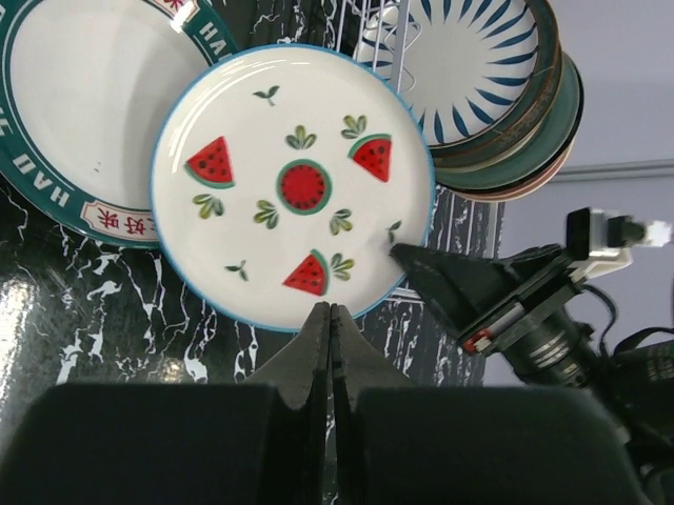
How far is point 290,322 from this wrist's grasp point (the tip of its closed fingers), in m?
0.139

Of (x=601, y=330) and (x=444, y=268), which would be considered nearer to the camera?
(x=444, y=268)

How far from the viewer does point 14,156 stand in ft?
0.741

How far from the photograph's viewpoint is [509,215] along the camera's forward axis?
1032mm

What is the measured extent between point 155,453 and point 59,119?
0.951 feet

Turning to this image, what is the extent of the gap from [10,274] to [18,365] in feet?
0.184

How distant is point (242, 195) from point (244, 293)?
6.5cm

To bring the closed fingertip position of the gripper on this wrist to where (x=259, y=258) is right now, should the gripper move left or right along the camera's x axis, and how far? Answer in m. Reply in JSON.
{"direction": "left", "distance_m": 0.052}

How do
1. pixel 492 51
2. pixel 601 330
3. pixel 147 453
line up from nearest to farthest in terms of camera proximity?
1. pixel 147 453
2. pixel 492 51
3. pixel 601 330

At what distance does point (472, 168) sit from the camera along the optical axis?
484mm

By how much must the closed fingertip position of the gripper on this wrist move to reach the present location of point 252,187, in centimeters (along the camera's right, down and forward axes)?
(-5.6, -6.6, 12.8)

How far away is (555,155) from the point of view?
19.11 inches

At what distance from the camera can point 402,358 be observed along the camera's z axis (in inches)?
24.93

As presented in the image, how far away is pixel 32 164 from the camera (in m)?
0.236

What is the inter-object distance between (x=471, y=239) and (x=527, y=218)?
26.1 cm

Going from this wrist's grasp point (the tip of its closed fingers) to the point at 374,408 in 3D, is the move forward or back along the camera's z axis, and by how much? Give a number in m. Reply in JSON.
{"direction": "back", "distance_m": 0.111}

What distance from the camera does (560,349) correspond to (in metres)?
0.289

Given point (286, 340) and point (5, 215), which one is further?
point (286, 340)

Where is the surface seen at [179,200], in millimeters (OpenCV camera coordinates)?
(-99, -35, 256)

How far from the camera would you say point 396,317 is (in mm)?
612

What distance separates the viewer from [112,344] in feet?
0.953

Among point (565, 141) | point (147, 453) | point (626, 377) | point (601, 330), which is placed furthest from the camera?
point (601, 330)

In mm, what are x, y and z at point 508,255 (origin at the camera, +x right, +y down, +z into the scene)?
(418, -3, 1008)

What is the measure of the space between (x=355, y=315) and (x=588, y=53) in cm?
59.1

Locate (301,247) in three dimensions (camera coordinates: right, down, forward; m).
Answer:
(-0.027, -0.006, 0.297)

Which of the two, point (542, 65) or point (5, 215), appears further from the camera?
point (542, 65)

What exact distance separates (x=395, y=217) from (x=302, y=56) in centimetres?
13.3
